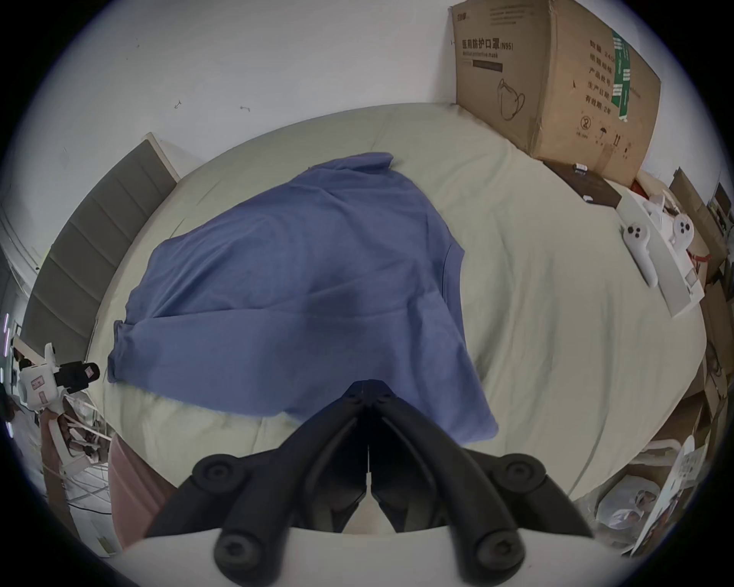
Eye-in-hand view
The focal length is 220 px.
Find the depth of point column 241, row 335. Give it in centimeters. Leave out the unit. 22.0
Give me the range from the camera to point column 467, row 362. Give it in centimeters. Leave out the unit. 16.4
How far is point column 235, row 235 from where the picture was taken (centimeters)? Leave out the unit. 32.3
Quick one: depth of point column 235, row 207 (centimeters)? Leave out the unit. 36.7
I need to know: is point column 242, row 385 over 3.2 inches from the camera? yes
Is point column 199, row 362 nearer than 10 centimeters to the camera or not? no
